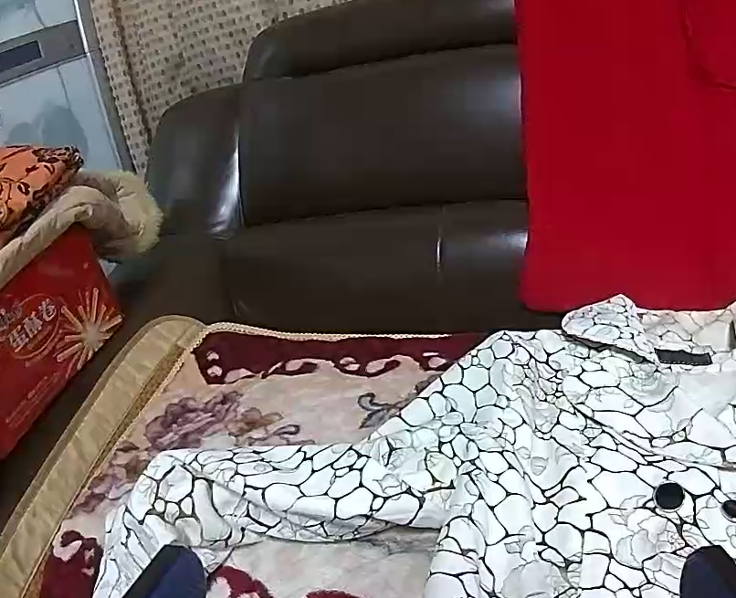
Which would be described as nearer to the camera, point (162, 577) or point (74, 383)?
point (162, 577)

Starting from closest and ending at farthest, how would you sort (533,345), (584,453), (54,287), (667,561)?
(667,561) < (584,453) < (533,345) < (54,287)

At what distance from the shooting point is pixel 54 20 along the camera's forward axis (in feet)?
3.162

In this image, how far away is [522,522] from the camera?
0.369 metres

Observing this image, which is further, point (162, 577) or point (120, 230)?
point (120, 230)

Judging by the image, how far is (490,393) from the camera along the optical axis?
478mm

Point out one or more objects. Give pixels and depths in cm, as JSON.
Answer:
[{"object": "white crackle-print coat", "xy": [625, 537], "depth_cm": 34.5}]

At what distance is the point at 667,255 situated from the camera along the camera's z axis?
610 millimetres

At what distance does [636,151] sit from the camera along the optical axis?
64.2 centimetres

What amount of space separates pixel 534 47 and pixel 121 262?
2.331 feet

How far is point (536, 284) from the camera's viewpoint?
2.177ft

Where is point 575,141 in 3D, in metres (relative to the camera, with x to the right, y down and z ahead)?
(0.259, -0.211, 0.670)

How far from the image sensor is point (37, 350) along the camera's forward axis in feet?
1.994

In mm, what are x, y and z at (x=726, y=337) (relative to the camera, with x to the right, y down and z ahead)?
(388, 30, 522)

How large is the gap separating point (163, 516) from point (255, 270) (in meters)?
0.509

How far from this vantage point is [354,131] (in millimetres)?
822

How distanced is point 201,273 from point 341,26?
45.8cm

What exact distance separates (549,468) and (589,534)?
2.70 inches
